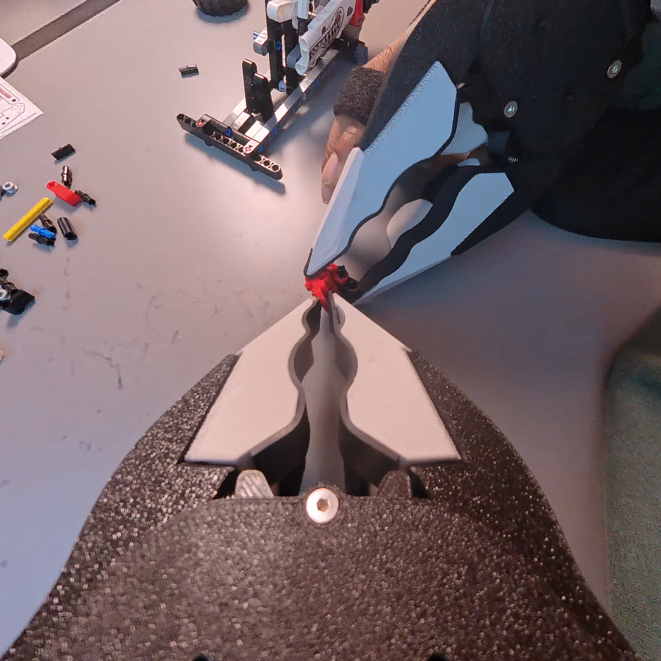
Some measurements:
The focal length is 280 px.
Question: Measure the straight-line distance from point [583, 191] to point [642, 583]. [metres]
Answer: 0.203 m

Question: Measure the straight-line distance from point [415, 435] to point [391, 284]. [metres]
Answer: 0.102 m

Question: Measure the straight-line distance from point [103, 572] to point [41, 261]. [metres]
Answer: 0.231 m

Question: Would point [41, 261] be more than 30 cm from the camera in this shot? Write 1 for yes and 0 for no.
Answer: 0

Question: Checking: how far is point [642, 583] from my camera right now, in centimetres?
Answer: 9.8 cm

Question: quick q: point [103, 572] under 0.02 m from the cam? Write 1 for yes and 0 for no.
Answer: 0

